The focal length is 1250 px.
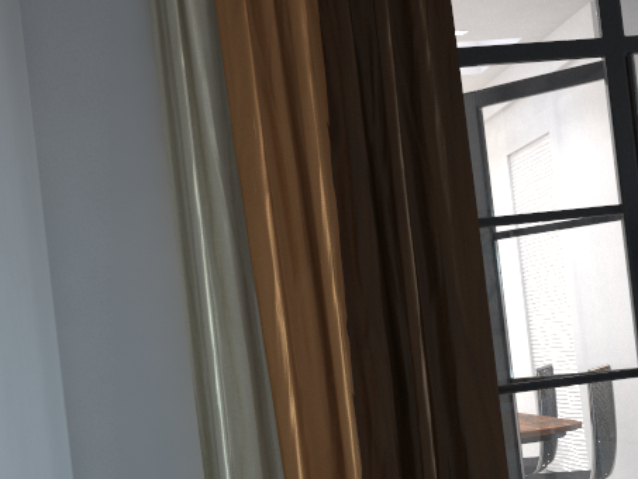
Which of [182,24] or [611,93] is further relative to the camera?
[611,93]

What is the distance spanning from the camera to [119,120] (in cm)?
346

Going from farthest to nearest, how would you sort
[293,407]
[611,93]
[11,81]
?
[611,93] > [293,407] > [11,81]

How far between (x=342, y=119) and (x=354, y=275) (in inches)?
16.9

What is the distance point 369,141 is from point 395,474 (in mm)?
919

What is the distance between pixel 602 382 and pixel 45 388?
1.81 metres

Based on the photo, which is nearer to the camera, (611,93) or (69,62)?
(69,62)

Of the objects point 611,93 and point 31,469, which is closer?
point 31,469

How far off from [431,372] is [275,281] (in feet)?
1.63

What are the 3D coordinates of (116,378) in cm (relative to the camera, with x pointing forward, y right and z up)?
(339, -54, -37)

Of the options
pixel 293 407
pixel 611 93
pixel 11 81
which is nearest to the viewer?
pixel 11 81

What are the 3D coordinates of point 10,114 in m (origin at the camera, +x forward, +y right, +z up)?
(2.69, -0.64, 0.26)

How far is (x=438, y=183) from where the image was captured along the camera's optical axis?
3409 mm

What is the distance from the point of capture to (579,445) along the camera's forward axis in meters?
3.77

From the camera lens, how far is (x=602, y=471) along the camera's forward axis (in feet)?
12.4

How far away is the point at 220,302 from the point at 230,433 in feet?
1.16

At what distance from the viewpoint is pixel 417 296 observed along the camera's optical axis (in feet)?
11.0

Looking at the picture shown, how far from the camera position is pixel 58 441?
294 centimetres

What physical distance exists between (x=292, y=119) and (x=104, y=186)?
538mm

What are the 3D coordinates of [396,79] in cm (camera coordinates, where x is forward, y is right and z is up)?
(348, 22, 44)

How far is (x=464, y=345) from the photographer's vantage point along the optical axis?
3358 millimetres

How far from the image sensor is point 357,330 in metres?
3.41

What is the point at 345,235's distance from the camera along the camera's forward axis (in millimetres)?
3438
